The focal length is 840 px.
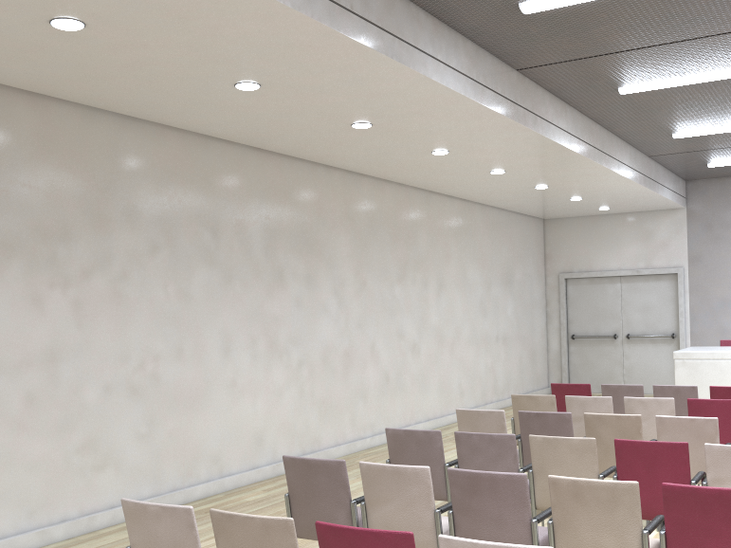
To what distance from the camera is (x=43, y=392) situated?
21.7ft

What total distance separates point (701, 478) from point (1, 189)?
5336 millimetres

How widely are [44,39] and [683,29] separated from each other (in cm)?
494

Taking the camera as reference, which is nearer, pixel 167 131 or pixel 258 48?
pixel 258 48

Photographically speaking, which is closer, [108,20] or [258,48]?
[108,20]

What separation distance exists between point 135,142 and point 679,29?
4.77m

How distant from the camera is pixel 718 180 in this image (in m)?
15.2

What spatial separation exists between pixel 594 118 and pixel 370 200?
299 cm

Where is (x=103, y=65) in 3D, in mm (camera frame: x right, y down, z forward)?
(-1825, -1450, 6013)

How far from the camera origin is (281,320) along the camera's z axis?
928 centimetres

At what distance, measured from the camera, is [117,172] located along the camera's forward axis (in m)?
7.40

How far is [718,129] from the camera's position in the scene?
10.9 m

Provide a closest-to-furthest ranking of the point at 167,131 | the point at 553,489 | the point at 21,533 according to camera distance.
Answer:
the point at 553,489
the point at 21,533
the point at 167,131

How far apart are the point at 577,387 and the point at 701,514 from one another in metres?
5.31

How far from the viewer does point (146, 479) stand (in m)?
7.48

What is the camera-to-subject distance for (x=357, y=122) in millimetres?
7930

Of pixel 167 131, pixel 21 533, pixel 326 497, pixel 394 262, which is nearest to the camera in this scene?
pixel 326 497

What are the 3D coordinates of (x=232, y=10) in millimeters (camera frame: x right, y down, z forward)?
(-769, -1527, 4992)

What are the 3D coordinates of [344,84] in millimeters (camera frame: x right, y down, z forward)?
(-160, -1468, 6618)

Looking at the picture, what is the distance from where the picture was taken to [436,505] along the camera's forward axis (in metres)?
7.34

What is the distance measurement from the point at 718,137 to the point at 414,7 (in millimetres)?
6891

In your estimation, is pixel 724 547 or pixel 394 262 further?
pixel 394 262

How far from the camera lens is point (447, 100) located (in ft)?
23.5
